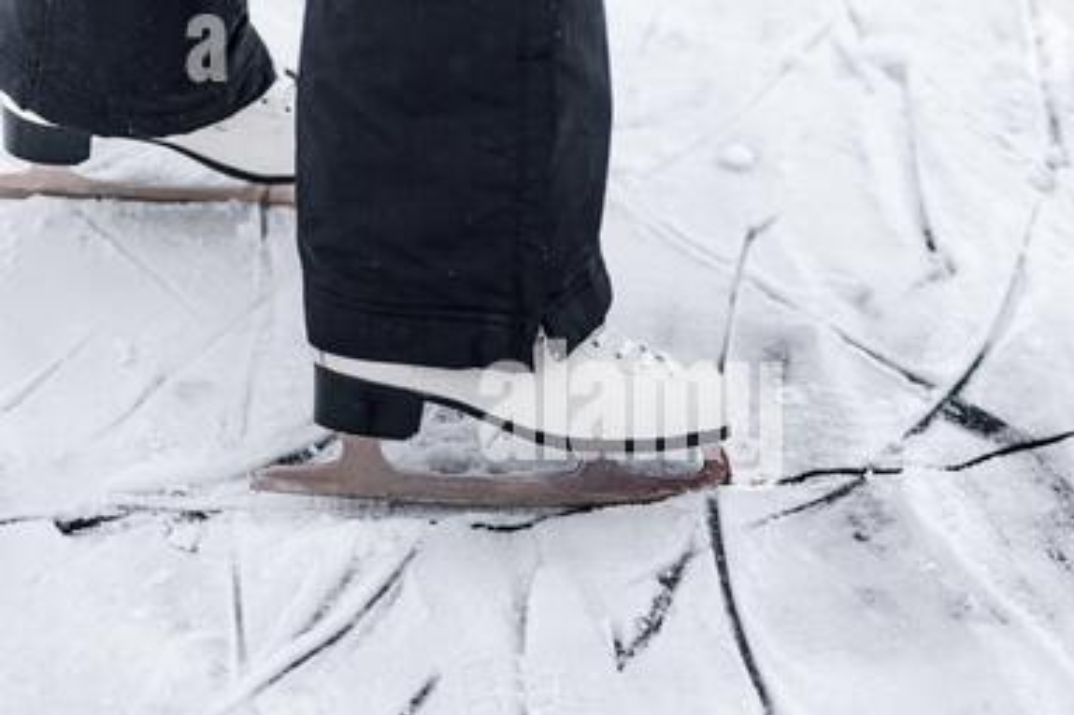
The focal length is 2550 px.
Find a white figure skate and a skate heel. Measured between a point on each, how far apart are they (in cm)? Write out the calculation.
White figure skate: pixel (525, 407), depth ≈ 155.9 cm
Skate heel: pixel (365, 407), depth ≈ 154.0 cm
Gap across the image ≈ 9.6 cm
Depth gap = 155.9 - 154.0 = 1.9 cm
Total distance = √(gap across the image² + depth gap²) = √(9.6² + 1.9²) = 9.8 cm
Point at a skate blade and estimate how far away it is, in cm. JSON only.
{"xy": [483, 489], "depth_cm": 162.2}
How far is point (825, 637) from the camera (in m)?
1.55
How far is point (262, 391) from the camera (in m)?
1.72
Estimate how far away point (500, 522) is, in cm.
162.4
